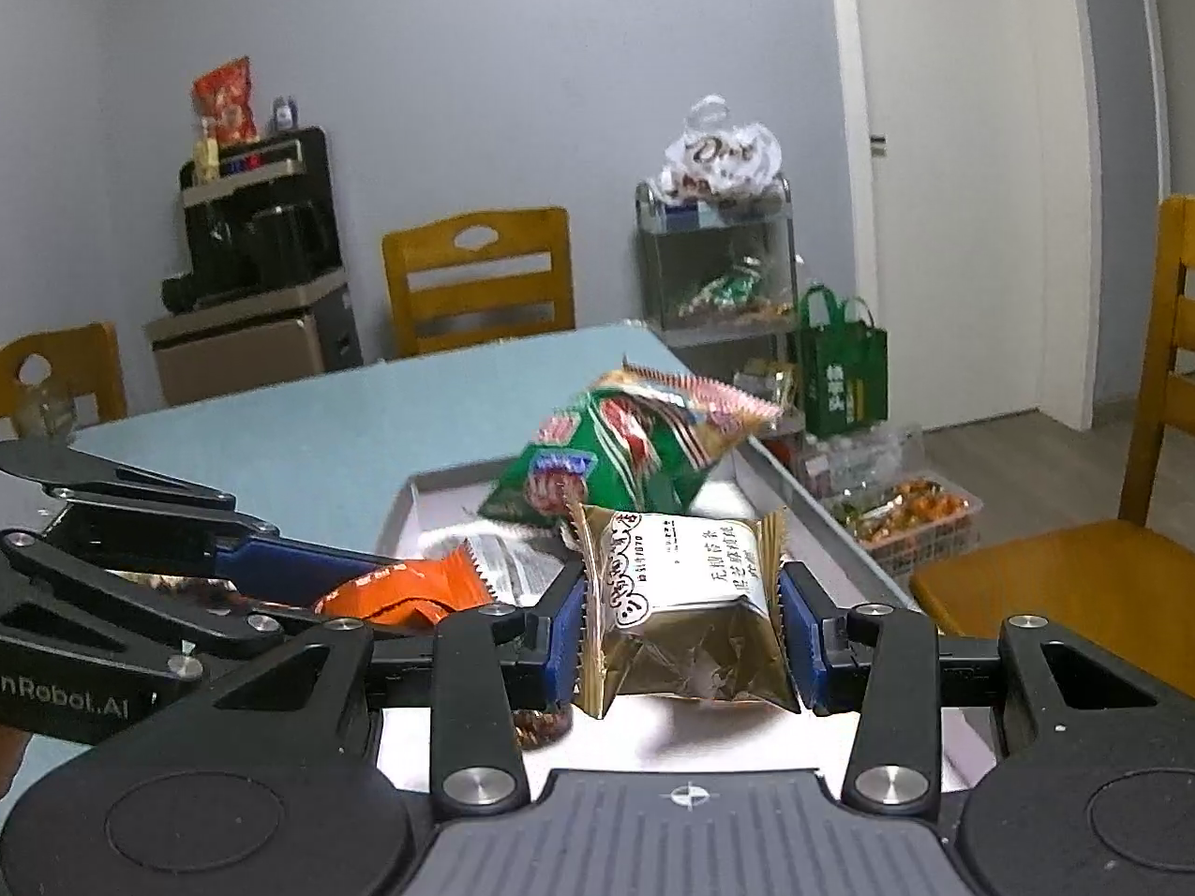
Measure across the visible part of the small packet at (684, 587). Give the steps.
True size ≈ 4.0 cm
Edges: (683, 517), (687, 697)
Apparent size = √((687 - 683)² + (697 - 517)²) = 180 px
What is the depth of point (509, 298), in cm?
149.5
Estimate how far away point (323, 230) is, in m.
1.45
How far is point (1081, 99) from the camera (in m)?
1.80
